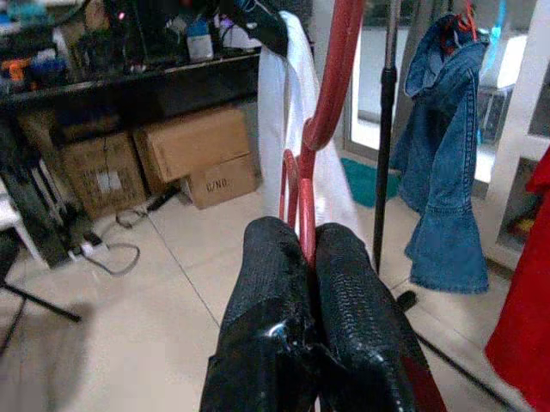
Are the camera and the spot at 515,290 separated by more than 0.3 m? (Y/N)
Y
Are the camera and the spot at 457,255 separated by more than 0.94 m? (Y/N)
N
Are the camera and the spot at 331,118 separated by more than 0.2 m? (Y/N)
N
Are the camera and the spot at 339,65 separated by more than 0.03 m? (Y/N)
Y
Are the camera and the spot at 461,25 separated by more than 0.25 m? (Y/N)
Y
